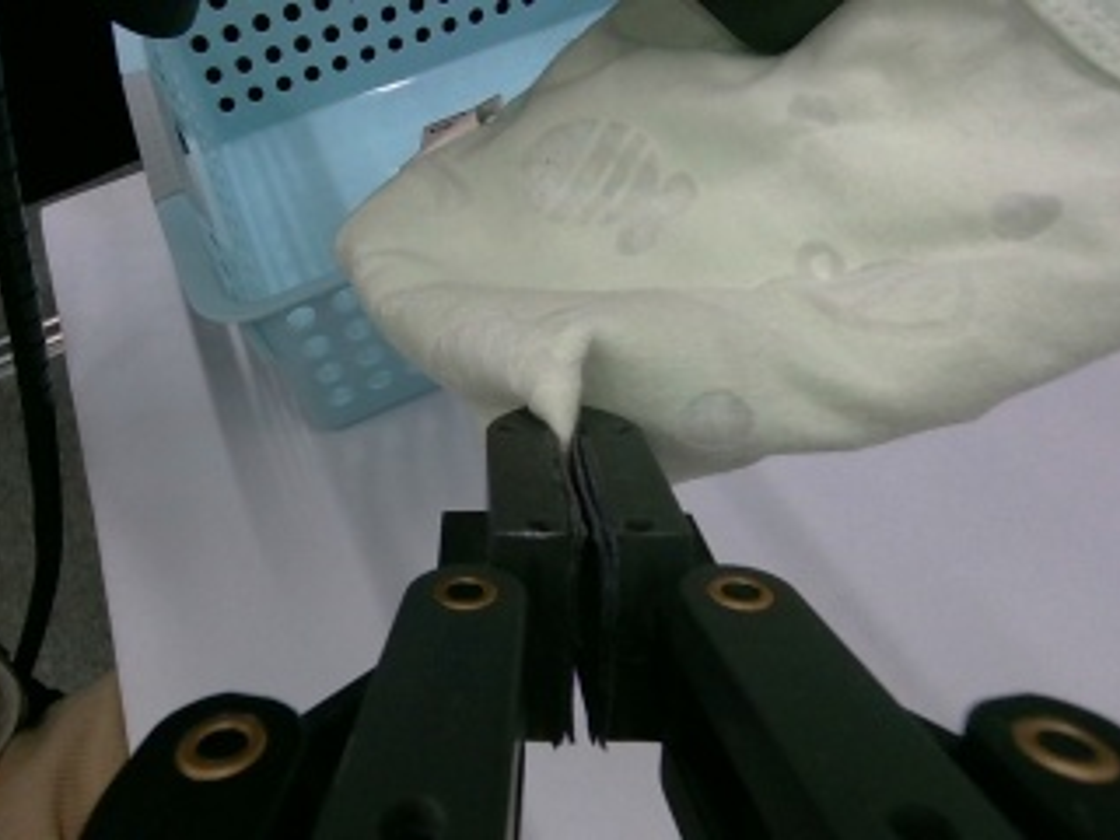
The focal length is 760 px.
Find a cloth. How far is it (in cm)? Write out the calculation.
Location: (838, 225)
Edges: (787, 54), (787, 453)
Size in pixels = 453 - 54 = 399 px
Real size: about 5.7 cm
Distance from the camera = focal length * real size / size in pixels = 760 * 5.7 / 399 = 10.9 cm
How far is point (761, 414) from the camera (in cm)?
10.1
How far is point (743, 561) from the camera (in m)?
0.24
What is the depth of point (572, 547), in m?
0.08
